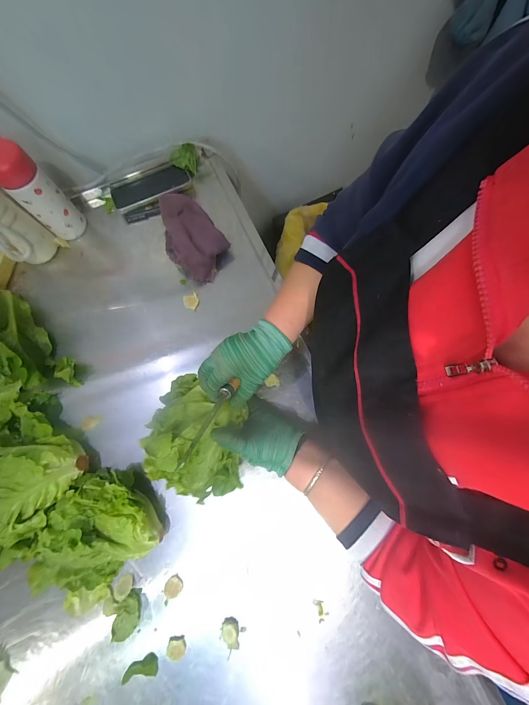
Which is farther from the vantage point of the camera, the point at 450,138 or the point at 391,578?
the point at 391,578

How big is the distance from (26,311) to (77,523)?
0.364 m

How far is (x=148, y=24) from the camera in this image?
404mm

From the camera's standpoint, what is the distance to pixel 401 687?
14.41 inches

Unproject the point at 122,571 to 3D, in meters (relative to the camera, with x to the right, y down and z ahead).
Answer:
(-0.211, 0.325, 0.402)

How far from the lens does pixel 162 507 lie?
42.8cm

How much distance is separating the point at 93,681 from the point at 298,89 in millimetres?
1096

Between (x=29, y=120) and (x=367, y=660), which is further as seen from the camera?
(x=29, y=120)

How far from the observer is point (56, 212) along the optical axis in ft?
1.572

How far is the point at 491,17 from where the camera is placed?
535 millimetres

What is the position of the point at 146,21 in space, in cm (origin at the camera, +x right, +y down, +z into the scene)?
(-17.4, -48.8, 40.0)

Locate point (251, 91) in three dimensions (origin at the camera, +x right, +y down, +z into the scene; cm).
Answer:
(-2.7, -52.6, 54.6)

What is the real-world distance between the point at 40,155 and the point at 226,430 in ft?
1.997

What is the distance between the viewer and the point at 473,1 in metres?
0.539

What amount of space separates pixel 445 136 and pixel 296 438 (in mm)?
325

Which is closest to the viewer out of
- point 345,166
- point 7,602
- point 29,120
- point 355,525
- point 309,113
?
point 355,525

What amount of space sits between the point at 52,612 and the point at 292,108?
3.472 ft

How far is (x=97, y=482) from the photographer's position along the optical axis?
0.388 meters

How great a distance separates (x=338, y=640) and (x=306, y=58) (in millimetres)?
972

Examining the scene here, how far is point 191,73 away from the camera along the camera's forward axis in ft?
1.595

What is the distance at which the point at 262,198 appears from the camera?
952mm

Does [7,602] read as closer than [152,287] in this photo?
Yes

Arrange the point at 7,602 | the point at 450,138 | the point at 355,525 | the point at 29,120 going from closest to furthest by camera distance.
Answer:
the point at 450,138
the point at 355,525
the point at 7,602
the point at 29,120
